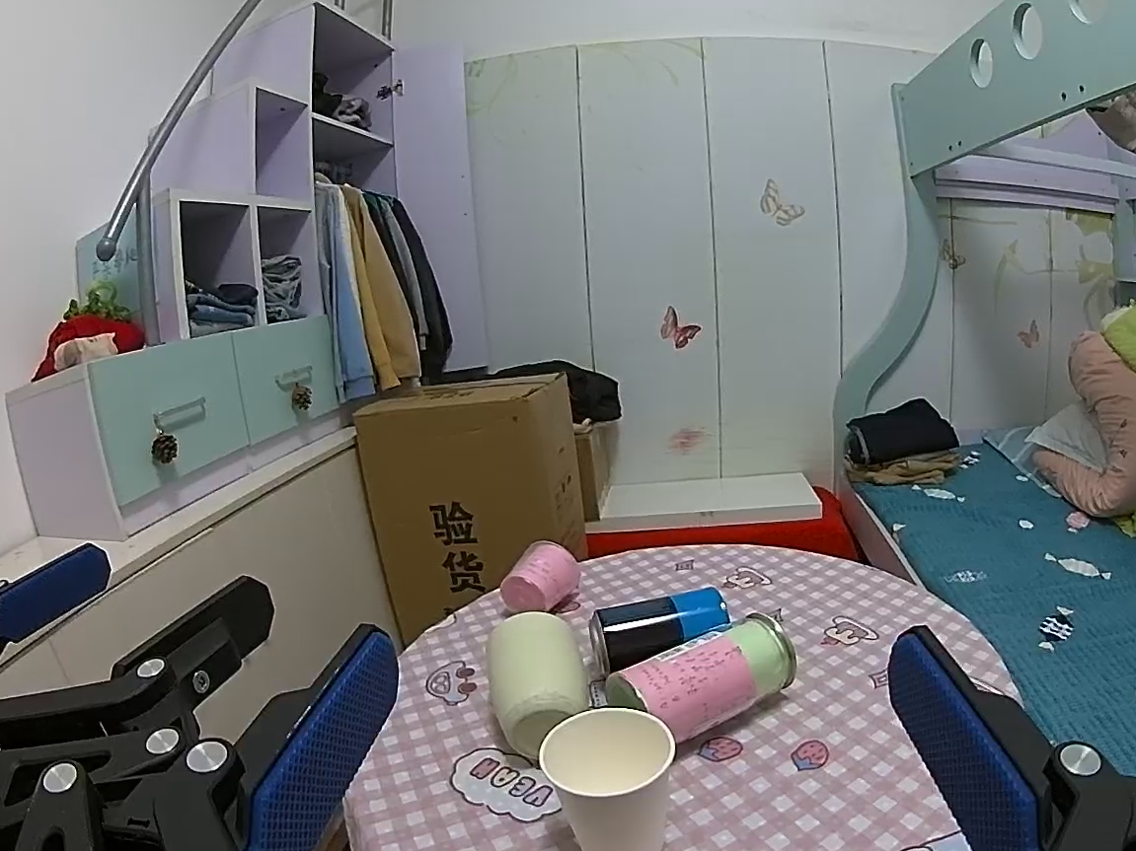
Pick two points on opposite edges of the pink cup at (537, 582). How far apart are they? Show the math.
Actual size ≈ 8.9 cm
Edge pixels: (509, 611), (568, 552)
Size in the image = sqrt((568 - 509)^2 + (611 - 552)^2) = 83 px
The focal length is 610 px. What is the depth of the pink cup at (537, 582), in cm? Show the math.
Depth = focal length * actual size / size in the image = 610 * 8.9 / 83 = 65.4 cm
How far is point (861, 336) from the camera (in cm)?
182.6
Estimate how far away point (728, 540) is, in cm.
164.5
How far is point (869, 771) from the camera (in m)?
0.360
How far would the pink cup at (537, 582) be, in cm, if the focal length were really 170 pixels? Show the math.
Depth = focal length * actual size / size in the image = 170 * 8.9 / 83 = 18.2 cm
